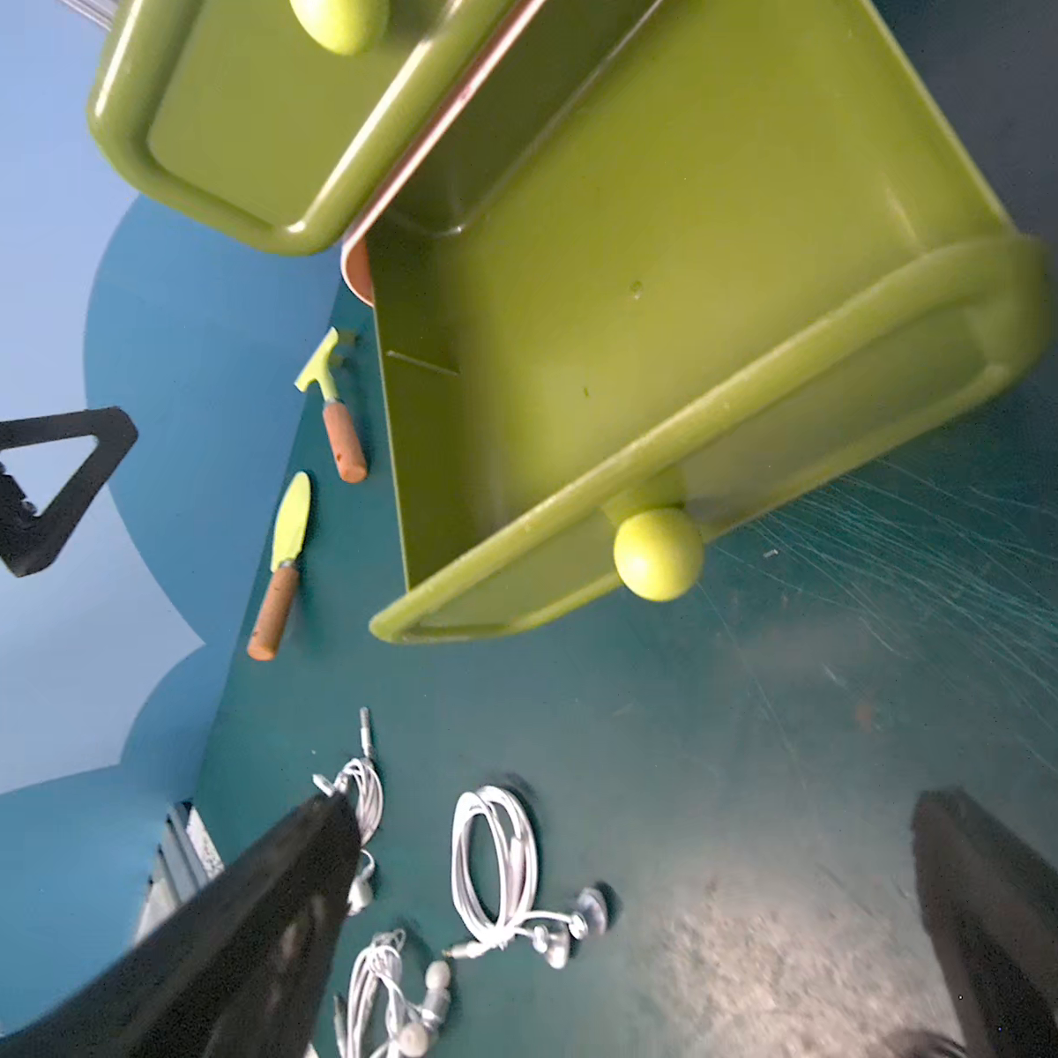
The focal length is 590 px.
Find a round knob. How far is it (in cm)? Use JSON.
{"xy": [660, 548], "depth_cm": 15.0}
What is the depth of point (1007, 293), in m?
0.10
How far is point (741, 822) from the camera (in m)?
0.23
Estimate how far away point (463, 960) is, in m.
0.31
